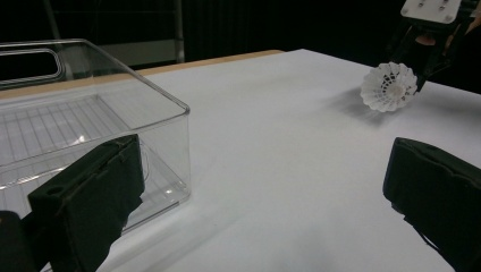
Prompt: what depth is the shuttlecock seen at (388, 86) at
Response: 13.3 in

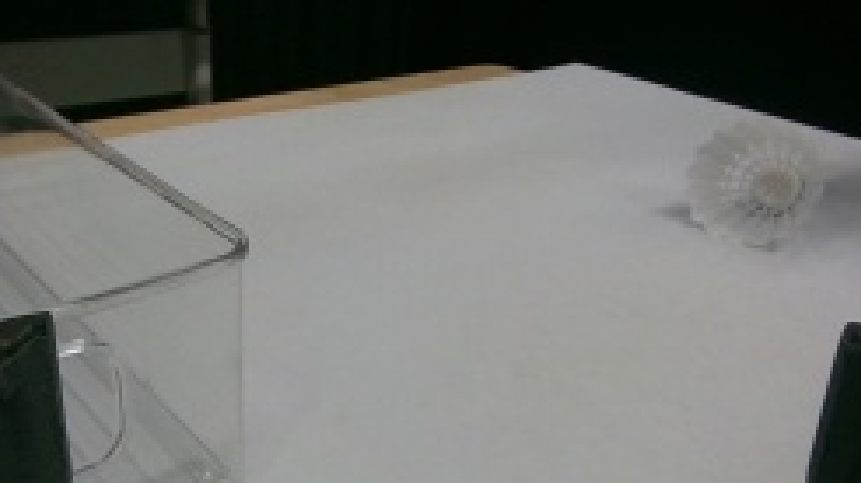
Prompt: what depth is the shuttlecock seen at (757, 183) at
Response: 15.6 in

